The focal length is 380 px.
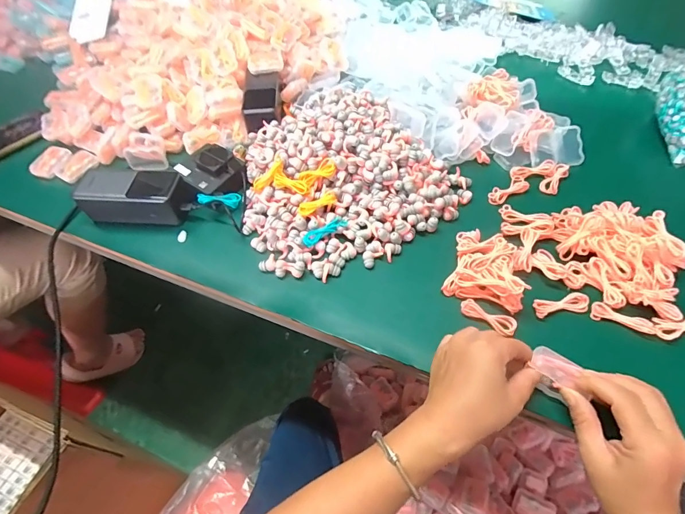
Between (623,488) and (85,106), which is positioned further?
(85,106)

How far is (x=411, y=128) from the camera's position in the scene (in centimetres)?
51.6

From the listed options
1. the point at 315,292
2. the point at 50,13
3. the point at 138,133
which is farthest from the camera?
the point at 50,13

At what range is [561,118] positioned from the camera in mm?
571

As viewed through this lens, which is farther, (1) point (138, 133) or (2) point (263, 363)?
(2) point (263, 363)

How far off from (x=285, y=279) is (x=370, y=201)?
0.142 m

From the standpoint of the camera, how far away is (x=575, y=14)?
1321mm

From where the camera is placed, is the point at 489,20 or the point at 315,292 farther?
the point at 489,20

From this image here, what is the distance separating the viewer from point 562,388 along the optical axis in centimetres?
33.3

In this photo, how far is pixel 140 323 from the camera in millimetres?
1137

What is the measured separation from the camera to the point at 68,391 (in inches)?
41.07

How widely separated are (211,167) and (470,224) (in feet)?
1.120

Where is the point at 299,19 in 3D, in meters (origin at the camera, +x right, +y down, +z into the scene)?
(-0.076, -0.419, 0.666)

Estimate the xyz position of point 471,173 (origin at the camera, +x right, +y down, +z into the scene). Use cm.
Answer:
(18.1, -11.7, 52.9)

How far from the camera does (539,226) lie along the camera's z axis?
45.5 centimetres

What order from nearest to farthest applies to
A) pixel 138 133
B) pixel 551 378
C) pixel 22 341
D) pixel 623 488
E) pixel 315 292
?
1. pixel 623 488
2. pixel 551 378
3. pixel 315 292
4. pixel 138 133
5. pixel 22 341

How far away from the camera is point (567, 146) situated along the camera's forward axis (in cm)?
53.6

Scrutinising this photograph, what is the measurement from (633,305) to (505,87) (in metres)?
0.338

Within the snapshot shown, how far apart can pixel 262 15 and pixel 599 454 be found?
76.2 centimetres

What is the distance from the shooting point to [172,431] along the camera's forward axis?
3.444 ft

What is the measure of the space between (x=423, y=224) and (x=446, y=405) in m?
0.226

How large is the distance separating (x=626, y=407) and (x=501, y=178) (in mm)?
328

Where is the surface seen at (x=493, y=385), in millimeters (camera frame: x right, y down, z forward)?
(121, 103, 304)
